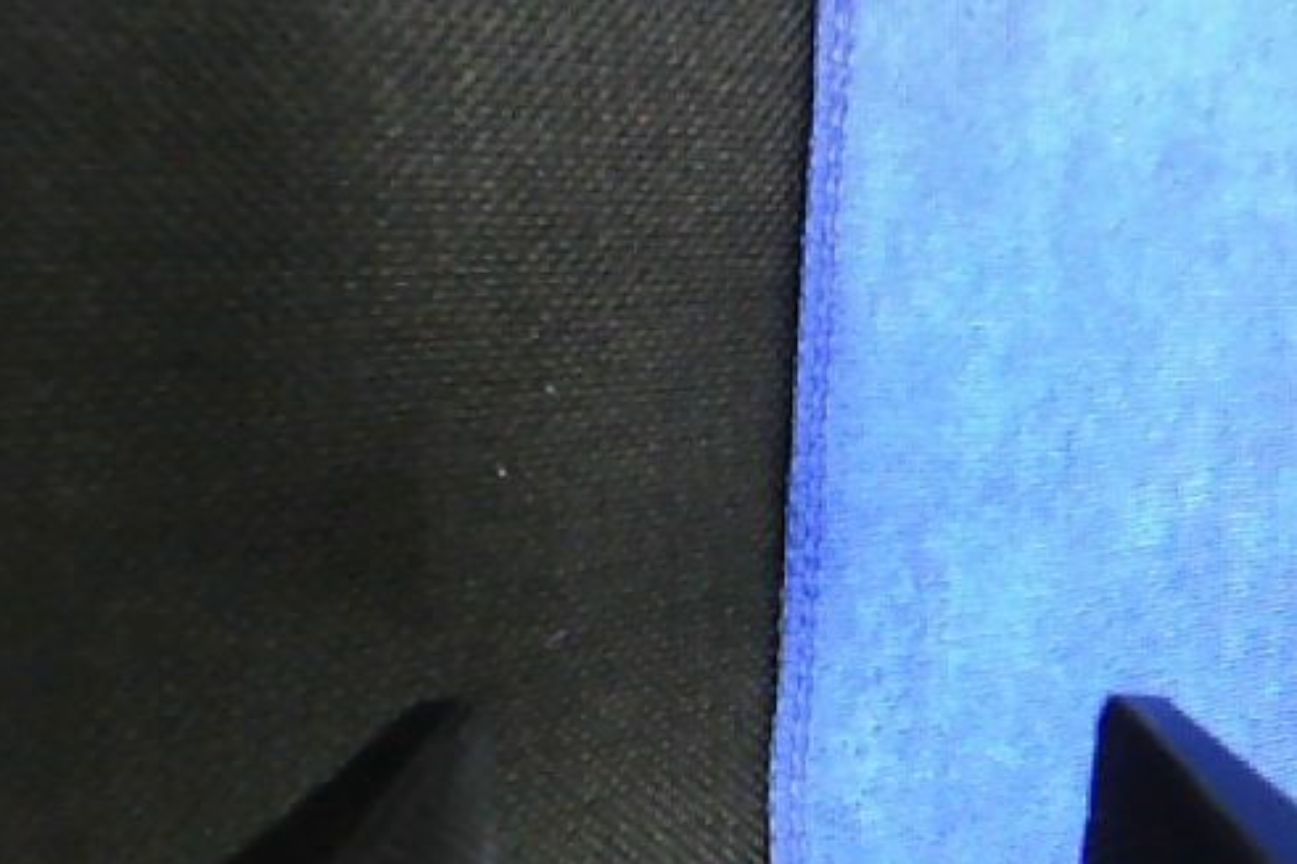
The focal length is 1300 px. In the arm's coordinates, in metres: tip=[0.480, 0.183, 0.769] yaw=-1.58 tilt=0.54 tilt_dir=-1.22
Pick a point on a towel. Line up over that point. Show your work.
Towel: at (1219, 323)
Where the gripper would land: (590, 640)
Error right in the picture ≈ 0.114 m
Error up in the picture ≈ 0.036 m
Picture right, in the arm's axes = (cos(yaw), sin(yaw)) = (cos(-1.58), sin(-1.58)) = (-0.009, -1.000)
Picture up, in the arm's axes = (-sin(yaw), cos(yaw)) = (1.000, -0.009)
Move = error right * picture right + error up * picture up = 0.114 * (-0.009, -1.000) + 0.036 * (1.000, -0.009) = (0.035, -0.114) m
Target = tip + move = (0.480, 0.183) + (0.035, -0.114) = (0.515, 0.069) m
Length of the move = sqrt(0.035^2 + (-0.114)^2) = 0.119 m
Lined up already (within 0.02 m)? 0.119 >= 0.02, so no
